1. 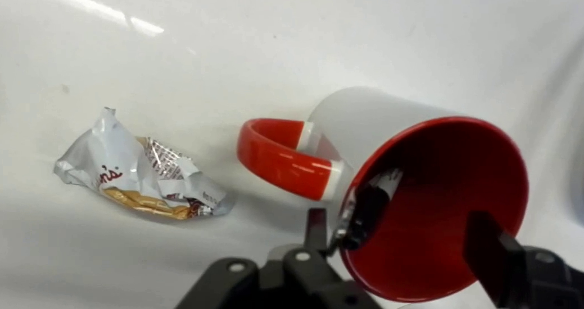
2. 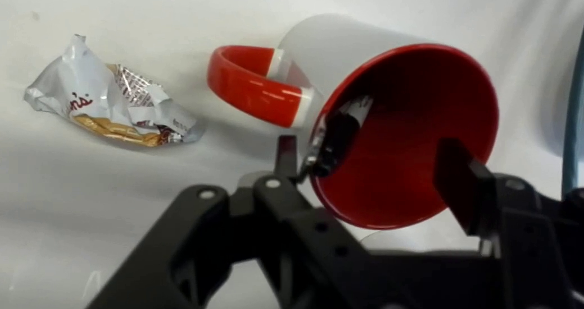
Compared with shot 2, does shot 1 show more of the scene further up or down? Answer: up
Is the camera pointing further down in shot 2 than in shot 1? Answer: yes
